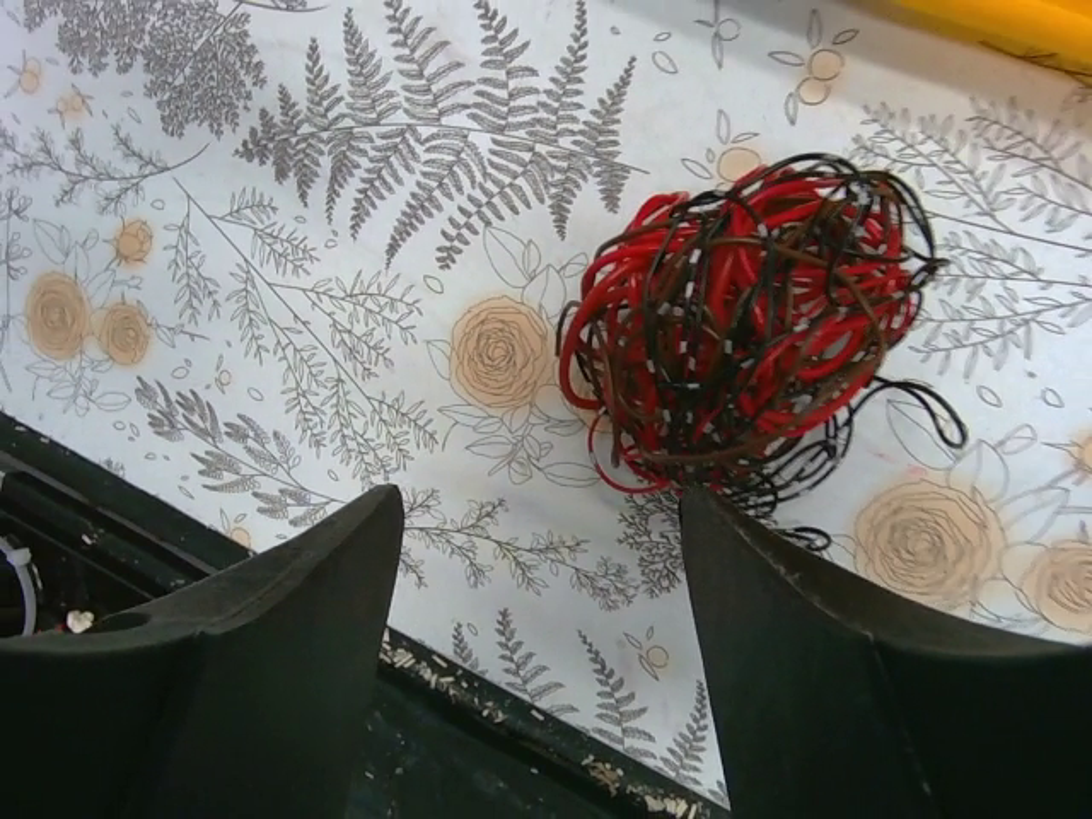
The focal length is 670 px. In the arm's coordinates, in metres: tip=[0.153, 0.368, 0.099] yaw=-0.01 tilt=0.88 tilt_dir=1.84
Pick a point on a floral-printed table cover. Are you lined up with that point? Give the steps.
Floral-printed table cover: pixel (301, 226)
Where the gripper would land if it went straight down: (619, 465)
Error right in the picture ≈ -0.124 m
Error up in the picture ≈ 0.089 m
Picture right, in the arm's axes = (cos(yaw), sin(yaw)) = (cos(-0.01), sin(-0.01)) = (1.000, -0.010)
Picture up, in the arm's axes = (-sin(yaw), cos(yaw)) = (0.010, 1.000)
Move = error right × picture right + error up × picture up = -0.124 × (1.000, -0.010) + 0.089 × (0.010, 1.000) = (-0.123, 0.090) m
Target = tip + move = (0.153, 0.368) + (-0.123, 0.090) = (0.030, 0.458) m
Length of the move = √((-0.123)² + 0.090²) = 0.152 m
Lined up (within 0.02 m)? 0.152 ≥ 0.02, so no
